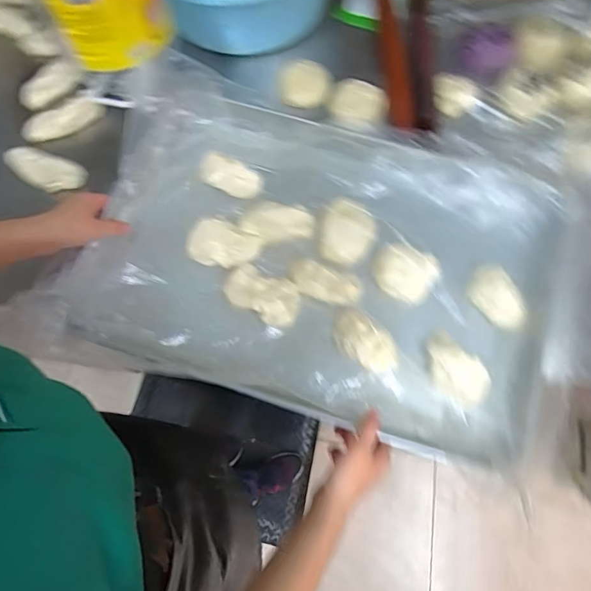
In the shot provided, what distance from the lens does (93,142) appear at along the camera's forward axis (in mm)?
749

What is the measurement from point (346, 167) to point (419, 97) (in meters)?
0.209

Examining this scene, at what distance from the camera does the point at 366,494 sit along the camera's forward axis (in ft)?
4.145

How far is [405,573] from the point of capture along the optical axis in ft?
3.877

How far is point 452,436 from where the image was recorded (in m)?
0.478

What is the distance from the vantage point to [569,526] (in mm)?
1191

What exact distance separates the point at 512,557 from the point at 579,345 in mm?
990

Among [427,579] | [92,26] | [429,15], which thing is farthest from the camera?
[427,579]

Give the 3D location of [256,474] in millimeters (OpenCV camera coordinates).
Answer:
(-103, 493, 1168)

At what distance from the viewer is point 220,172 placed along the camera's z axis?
641mm

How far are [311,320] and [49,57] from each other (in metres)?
0.712

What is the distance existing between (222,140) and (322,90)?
0.606 feet

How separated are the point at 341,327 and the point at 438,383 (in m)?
0.139

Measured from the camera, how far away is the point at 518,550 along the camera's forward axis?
46.64 inches

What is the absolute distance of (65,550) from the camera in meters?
0.230

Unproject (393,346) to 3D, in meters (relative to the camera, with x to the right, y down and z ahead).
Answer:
(0.126, 0.065, 0.530)

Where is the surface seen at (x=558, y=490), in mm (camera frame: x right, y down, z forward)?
(815, 603, 1237)

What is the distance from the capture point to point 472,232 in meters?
0.576

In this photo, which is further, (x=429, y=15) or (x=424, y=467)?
(x=424, y=467)

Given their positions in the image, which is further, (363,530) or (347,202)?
(363,530)

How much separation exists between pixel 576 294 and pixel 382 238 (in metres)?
0.271

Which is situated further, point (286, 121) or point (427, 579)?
point (427, 579)

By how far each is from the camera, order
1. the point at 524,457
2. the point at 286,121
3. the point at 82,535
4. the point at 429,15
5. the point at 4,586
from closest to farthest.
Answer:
the point at 4,586
the point at 82,535
the point at 524,457
the point at 286,121
the point at 429,15
